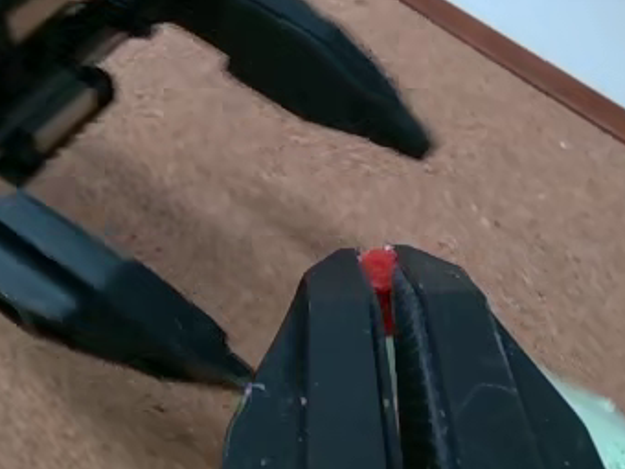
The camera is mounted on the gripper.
Tell me whether the point at (125, 289) is closer to the camera than the point at (302, 412). Answer in JSON.
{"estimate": false}

Does the point at (407, 291) appear closer to the camera than the point at (146, 433) in this picture? Answer in JSON.
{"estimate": true}

in the picture how much farther away the point at (458, 19) is than the point at (370, 401)
Give it in cm. No need to be exact. Answer in JSON.
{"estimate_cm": 27}

